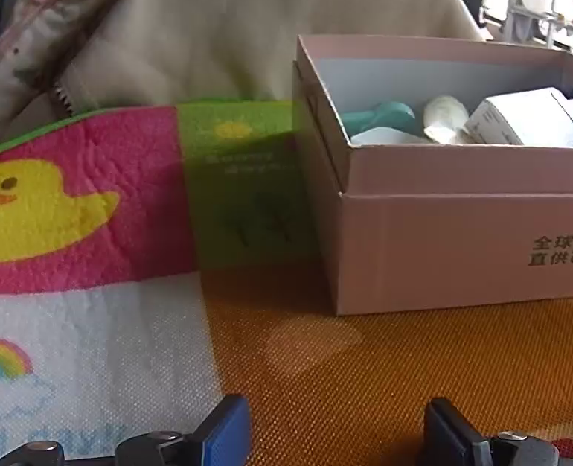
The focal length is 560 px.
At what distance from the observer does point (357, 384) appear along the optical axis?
17.7 centimetres

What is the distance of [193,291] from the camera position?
0.223 meters

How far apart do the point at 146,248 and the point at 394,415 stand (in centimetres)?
14.1

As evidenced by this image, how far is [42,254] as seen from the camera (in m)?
0.249

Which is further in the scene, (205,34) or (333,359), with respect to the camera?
(205,34)

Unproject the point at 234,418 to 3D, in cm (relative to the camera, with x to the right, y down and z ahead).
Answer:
(-1.3, 4.4, 12.8)

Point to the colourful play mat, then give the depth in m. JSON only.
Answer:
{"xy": [35, 272], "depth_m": 0.234}

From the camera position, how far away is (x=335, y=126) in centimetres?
19.8

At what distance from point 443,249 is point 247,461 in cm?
10.1

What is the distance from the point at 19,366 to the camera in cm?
18.2

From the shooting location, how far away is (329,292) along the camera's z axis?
22.1cm

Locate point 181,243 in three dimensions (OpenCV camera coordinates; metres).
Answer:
(-0.048, 0.004, 0.256)

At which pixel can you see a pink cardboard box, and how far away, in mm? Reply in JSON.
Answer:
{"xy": [541, 249], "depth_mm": 198}

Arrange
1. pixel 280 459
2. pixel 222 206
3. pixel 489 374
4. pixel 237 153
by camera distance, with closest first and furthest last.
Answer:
pixel 280 459 → pixel 489 374 → pixel 222 206 → pixel 237 153

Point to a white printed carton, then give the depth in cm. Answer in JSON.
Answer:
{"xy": [526, 119], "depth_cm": 26.3}

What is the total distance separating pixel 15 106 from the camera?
0.443 meters

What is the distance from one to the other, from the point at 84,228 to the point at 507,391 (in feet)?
0.686

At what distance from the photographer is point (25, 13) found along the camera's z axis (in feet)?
1.391

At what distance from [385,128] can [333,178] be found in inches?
5.49

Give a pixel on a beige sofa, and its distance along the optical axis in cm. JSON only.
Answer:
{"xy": [258, 4], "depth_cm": 41.1}

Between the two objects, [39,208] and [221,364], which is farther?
[39,208]
